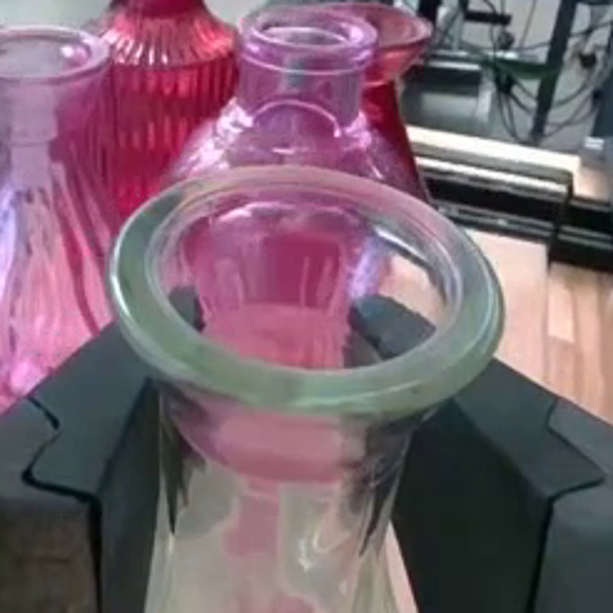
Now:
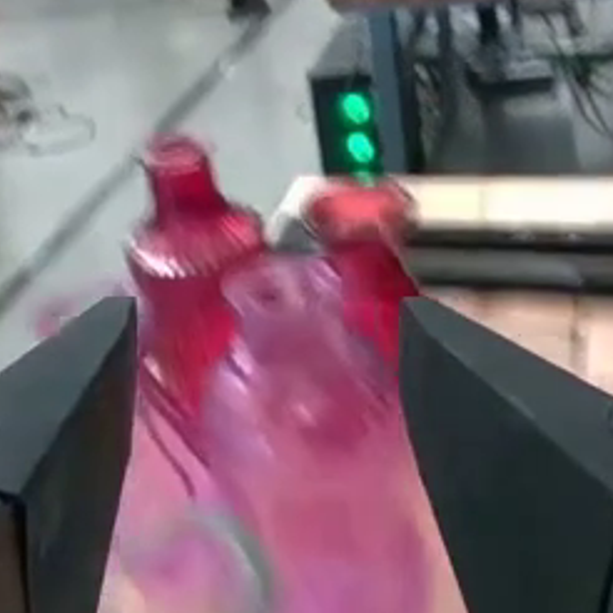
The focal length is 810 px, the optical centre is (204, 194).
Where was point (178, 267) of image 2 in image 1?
[147, 54]
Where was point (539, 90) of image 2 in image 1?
[463, 88]
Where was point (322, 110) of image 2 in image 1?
hidden
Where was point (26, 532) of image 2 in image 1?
on the gripper
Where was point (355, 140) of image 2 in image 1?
hidden
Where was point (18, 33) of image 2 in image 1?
out of view
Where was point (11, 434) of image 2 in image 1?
on the gripper
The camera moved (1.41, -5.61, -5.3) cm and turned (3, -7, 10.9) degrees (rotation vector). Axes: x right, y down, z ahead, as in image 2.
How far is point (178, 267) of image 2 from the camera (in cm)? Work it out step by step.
In image 1: (147, 54)
Lens distortion: small
With the camera's turn undone = (147, 54) rotated by (-3, 7, -10.9) degrees = (224, 101)
Disparity in y = 101 - 267 = -166 px
Pixels from centre = 101 - 194 = -93 px
Depth = (focal length · move down - pixels from centre · move ahead) / disparity = (810 · (-5.61) - (-93) · (-5.3)) / (-166) = (-4544.1 - 492.9) / (-166) = -5037 / (-166) = 30.3 cm
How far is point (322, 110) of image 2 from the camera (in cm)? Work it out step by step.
In image 1: hidden, so can't triangulate
Estimated depth ≈ 221.9 cm
